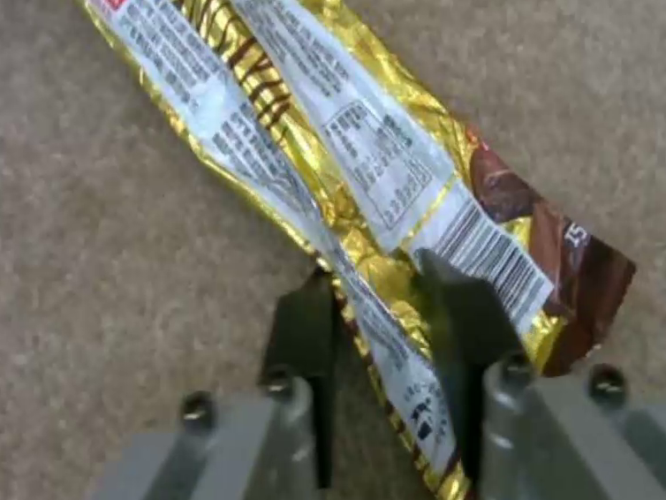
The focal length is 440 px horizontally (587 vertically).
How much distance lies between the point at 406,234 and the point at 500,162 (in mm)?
30

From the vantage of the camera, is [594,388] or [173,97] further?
[173,97]

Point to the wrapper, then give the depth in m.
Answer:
(314, 117), 0.126 m

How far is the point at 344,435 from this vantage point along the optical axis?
0.12m

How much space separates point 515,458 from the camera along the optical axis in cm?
8.1

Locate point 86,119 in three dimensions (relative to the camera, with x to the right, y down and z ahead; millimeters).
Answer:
(-82, -32, 146)

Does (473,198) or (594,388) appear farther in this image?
(473,198)

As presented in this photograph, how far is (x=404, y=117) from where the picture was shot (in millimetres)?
125

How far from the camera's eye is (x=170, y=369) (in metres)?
0.12

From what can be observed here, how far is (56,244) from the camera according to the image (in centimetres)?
13.3

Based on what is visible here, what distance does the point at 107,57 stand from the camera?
0.505ft

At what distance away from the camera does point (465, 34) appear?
145mm

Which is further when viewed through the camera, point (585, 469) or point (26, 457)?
point (26, 457)

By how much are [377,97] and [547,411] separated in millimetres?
80

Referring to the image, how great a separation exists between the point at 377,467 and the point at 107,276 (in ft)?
0.29

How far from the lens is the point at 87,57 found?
153 millimetres

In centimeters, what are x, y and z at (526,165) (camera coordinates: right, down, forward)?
(5.9, -1.9, 13.0)

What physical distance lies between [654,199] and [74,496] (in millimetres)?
173
